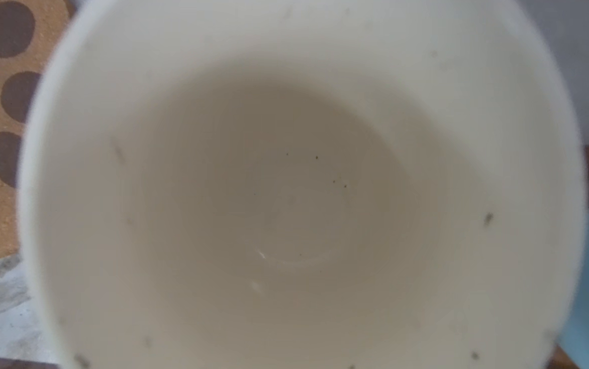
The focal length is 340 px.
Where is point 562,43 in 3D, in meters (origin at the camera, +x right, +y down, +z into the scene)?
(0.117, -0.057, 0.159)

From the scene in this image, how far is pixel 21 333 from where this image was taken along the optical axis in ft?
0.512

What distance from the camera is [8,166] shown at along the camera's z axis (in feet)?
0.484

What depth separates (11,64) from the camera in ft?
0.479

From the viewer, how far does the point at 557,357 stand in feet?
0.510

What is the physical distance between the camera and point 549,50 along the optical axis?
6.27 inches

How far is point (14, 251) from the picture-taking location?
0.152m

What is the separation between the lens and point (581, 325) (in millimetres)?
120

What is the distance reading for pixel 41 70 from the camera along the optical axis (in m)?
0.147

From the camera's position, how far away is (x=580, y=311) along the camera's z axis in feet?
0.396
